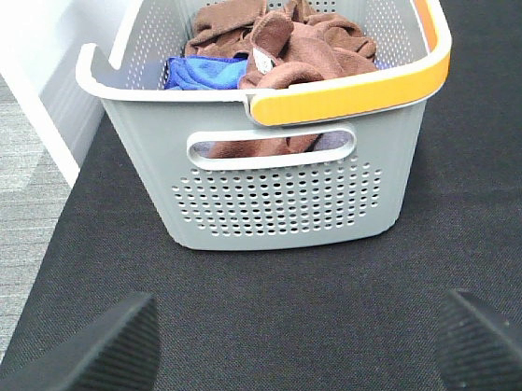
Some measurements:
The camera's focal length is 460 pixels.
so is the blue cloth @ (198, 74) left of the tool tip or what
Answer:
Yes
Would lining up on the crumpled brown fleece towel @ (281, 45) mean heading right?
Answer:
No
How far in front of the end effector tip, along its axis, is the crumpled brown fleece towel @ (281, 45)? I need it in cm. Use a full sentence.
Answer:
Counting only the direction the gripper points, the crumpled brown fleece towel @ (281, 45) is ahead of the jaw tips by 40.5 cm.
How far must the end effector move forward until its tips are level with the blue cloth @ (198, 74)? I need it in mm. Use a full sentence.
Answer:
Projected onto the approach axis, the distance from the fingertips to the blue cloth @ (198, 74) comes to 420 mm.
